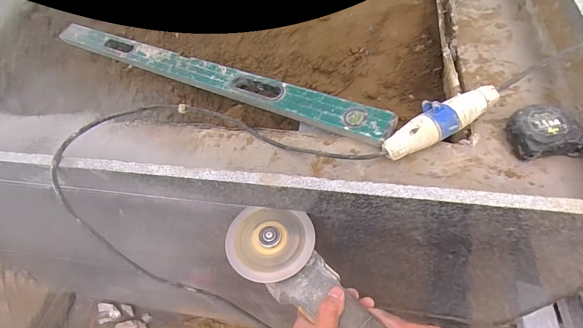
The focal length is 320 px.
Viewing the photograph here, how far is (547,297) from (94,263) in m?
1.571

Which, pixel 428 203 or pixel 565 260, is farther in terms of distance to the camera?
pixel 565 260

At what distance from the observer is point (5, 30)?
952 mm

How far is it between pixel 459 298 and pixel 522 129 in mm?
331

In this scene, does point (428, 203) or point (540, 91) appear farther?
point (540, 91)

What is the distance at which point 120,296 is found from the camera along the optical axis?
142.8 centimetres

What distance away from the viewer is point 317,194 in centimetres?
38.1

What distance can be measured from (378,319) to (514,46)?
0.590 meters

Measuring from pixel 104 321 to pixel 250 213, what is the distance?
1343 mm

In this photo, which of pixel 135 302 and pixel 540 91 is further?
pixel 135 302

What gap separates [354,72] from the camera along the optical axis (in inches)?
33.18

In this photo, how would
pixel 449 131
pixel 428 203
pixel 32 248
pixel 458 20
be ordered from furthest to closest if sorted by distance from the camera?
pixel 32 248 > pixel 458 20 > pixel 449 131 > pixel 428 203

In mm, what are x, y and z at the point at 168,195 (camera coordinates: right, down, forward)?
(-170, 44, 450)

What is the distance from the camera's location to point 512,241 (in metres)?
0.391

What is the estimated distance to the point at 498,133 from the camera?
20.10 inches

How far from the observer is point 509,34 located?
65.3 cm

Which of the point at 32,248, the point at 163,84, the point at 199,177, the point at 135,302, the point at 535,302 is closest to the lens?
the point at 199,177

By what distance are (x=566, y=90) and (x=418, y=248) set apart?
361 mm

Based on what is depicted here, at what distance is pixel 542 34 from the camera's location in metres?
0.608

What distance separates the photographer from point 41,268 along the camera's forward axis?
1293mm

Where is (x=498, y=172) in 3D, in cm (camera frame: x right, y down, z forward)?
(30.3, 1.3, 47.3)

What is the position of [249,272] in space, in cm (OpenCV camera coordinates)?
(-5.0, 12.8, 38.3)

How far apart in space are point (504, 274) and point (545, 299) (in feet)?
0.409
